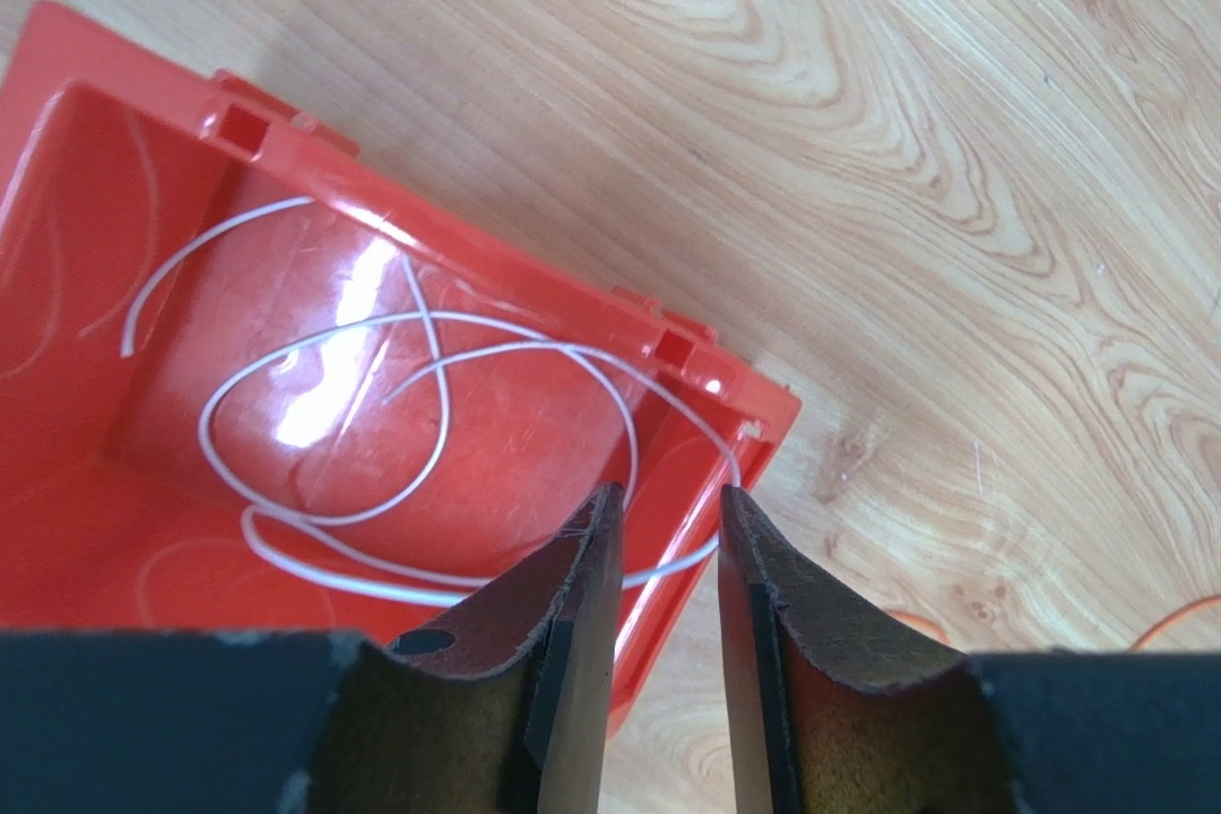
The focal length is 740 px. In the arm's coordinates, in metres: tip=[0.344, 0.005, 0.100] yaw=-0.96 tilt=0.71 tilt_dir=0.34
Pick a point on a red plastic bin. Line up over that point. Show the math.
Red plastic bin: at (133, 150)
Spot straight below the gripper: (609, 419)
Error right in the picture ~ -0.105 m
Error up in the picture ~ 0.070 m
Picture right, in the arm's axes = (cos(yaw), sin(yaw)) = (cos(-0.96), sin(-0.96)) = (0.574, -0.819)
Picture up, in the arm's axes = (-sin(yaw), cos(yaw)) = (0.819, 0.574)
Move = error right * picture right + error up * picture up = -0.105 * (0.574, -0.819) + 0.070 * (0.819, 0.574) = (-0.003, 0.126) m
Goal = tip + move = (0.344, 0.005) + (-0.003, 0.126) = (0.341, 0.131) m
Distance to move = sqrt((-0.003)**2 + 0.126**2) = 0.126 m
Lined up before the move (within 0.02 m)? 0.126 >= 0.02, so no
